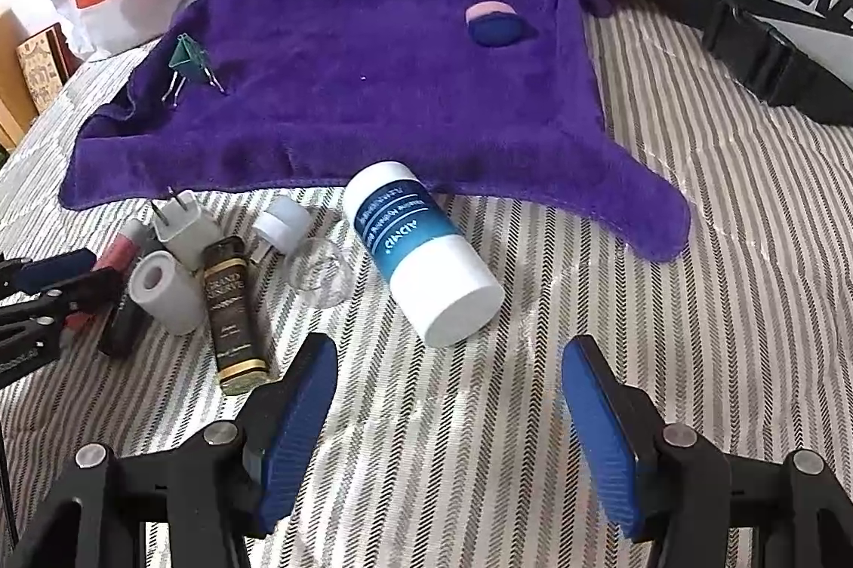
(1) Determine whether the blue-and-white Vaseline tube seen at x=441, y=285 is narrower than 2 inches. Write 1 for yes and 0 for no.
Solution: 1
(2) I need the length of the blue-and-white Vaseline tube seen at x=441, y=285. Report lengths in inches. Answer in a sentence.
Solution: Measured along its longest side, the blue-and-white Vaseline tube seen at x=441, y=285 is about 3.1 inches.
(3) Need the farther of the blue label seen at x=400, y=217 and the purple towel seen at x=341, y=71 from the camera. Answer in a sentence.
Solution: Of the blue label seen at x=400, y=217 and the purple towel seen at x=341, y=71, the more remote from the camera is the purple towel.
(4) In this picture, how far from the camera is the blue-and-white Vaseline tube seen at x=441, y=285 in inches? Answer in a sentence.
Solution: Measured from the camera, the blue-and-white Vaseline tube seen at x=441, y=285 is 6.3 inches away.
